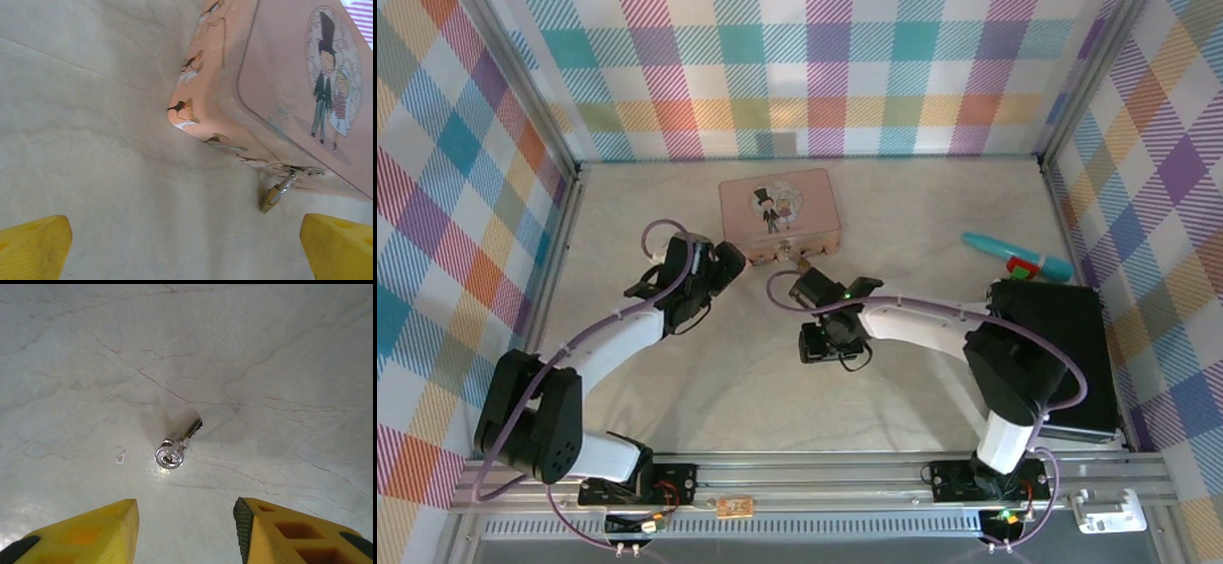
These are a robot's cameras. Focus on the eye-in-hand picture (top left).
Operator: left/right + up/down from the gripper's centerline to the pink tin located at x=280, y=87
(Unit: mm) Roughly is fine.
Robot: 69 right, 35 up
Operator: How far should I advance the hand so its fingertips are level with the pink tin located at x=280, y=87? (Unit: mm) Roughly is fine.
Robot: 96
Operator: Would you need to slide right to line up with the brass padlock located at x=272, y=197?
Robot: yes
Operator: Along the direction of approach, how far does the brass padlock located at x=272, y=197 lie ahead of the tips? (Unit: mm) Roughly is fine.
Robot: 128
